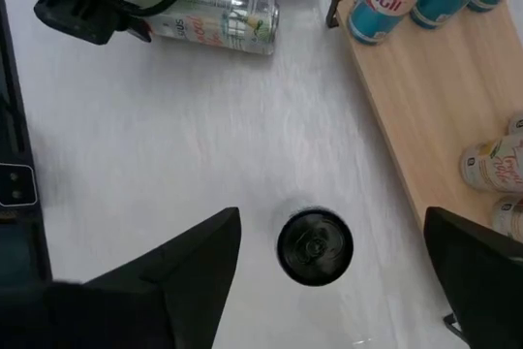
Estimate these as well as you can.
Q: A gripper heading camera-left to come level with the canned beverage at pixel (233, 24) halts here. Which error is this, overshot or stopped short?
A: stopped short
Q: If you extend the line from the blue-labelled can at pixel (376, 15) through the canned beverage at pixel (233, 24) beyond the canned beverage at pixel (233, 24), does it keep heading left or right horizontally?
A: left
